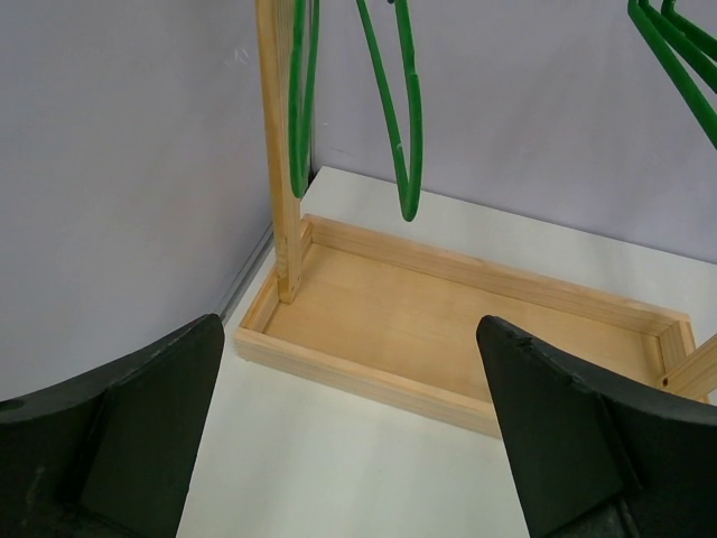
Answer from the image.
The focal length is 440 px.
[INFO] depth diff point (575, 121) - point (208, 473): 166 mm.
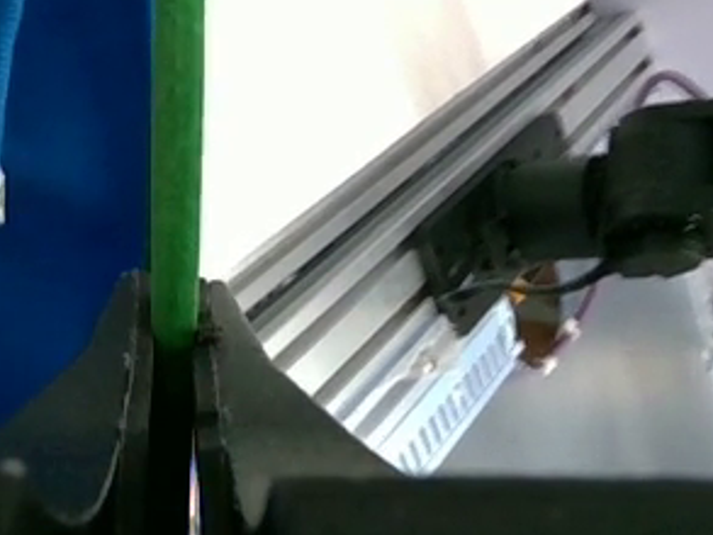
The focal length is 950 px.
[INFO] depth diff point (142, 285) - point (220, 395): 35 mm.
